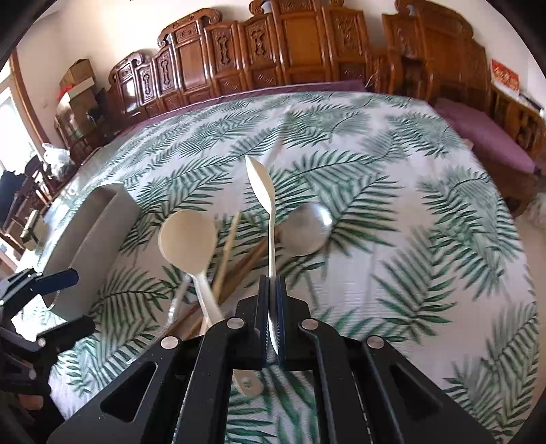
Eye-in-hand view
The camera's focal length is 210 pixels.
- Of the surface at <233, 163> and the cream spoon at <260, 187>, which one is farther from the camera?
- My answer is the surface at <233, 163>.
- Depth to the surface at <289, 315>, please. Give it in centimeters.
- Maybe 8.5 centimeters.
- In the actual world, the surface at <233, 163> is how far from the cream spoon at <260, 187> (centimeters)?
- Just about 15.4 centimeters.
